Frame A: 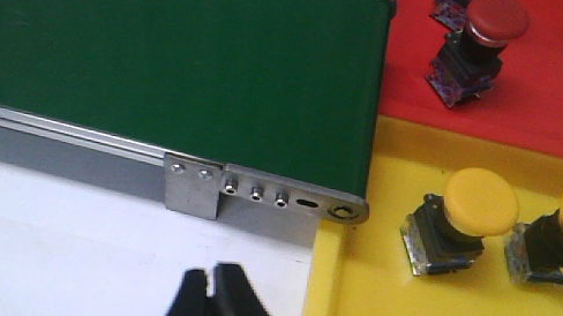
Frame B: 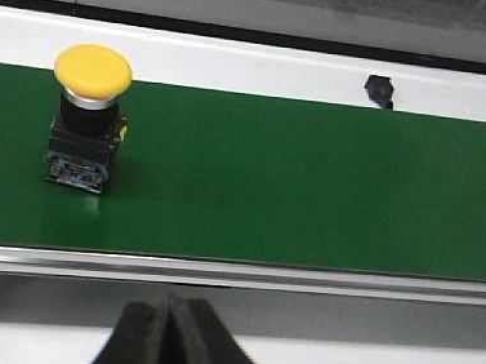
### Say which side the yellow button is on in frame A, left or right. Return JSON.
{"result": "right"}

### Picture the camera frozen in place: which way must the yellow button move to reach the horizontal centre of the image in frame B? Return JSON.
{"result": "right"}

